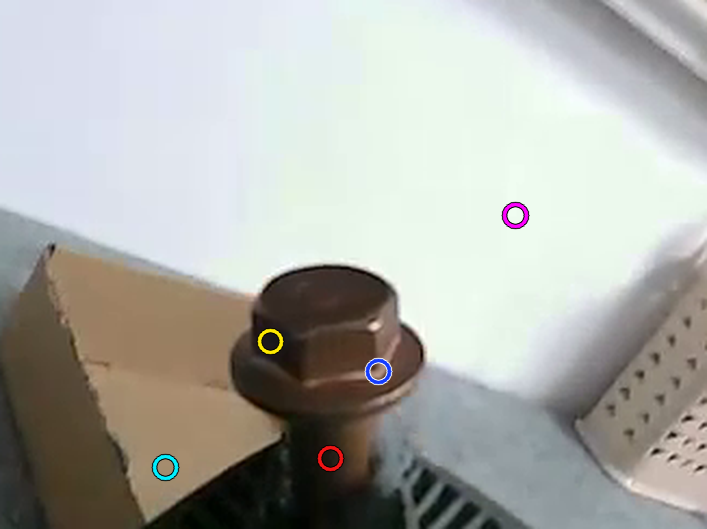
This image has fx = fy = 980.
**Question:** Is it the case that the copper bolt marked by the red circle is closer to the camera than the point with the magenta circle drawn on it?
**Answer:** Yes.

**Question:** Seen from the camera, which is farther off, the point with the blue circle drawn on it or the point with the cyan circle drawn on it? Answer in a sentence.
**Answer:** Depth comparison of the point with the blue circle drawn on it and the point with the cyan circle drawn on it: the farther is the point with the cyan circle drawn on it.

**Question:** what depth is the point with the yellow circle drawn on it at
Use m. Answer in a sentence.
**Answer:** The depth of the point with the yellow circle drawn on it is 0.109 m.

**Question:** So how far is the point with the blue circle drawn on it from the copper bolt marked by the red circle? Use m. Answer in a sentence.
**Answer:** From the point with the blue circle drawn on it to the copper bolt marked by the red circle it is 0.012 m.

